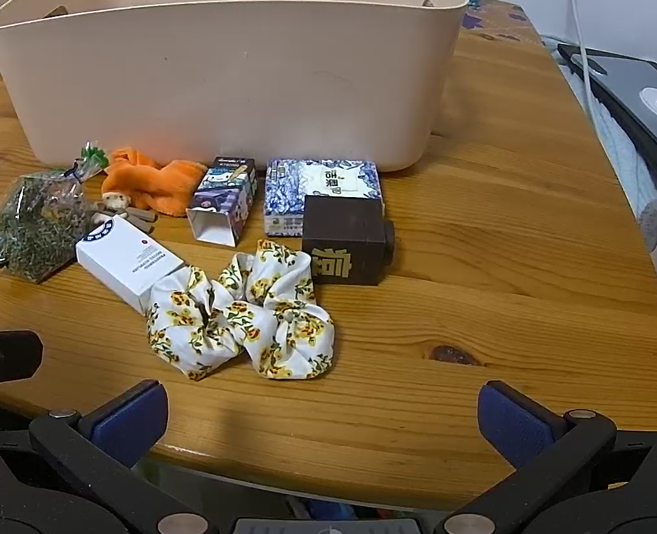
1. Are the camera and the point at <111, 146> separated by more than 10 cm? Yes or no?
Yes.
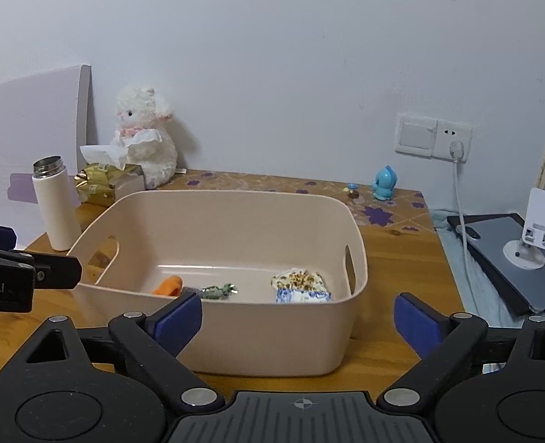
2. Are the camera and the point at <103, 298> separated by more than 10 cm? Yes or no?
Yes.
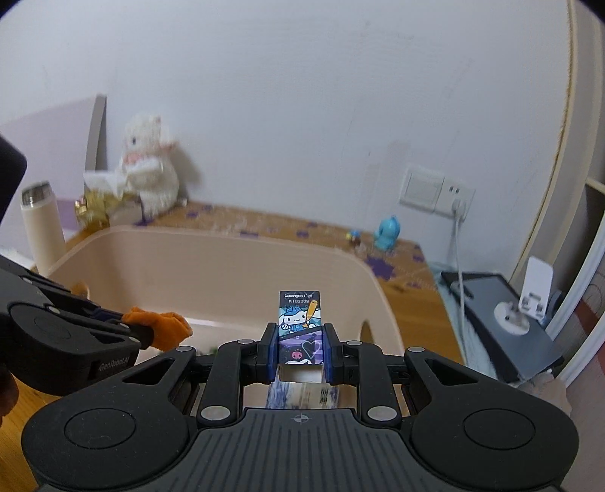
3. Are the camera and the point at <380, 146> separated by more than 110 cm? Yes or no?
No.
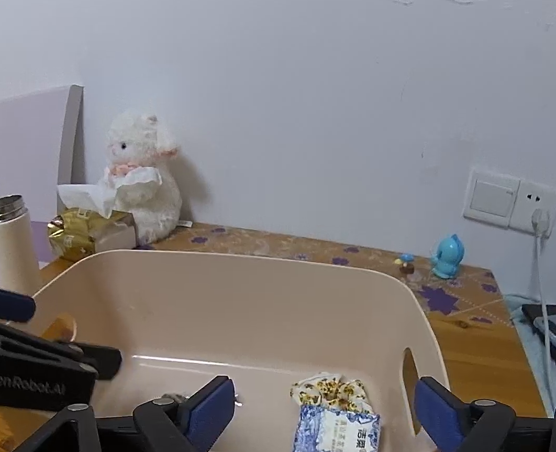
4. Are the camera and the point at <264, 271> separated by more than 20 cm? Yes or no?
Yes.
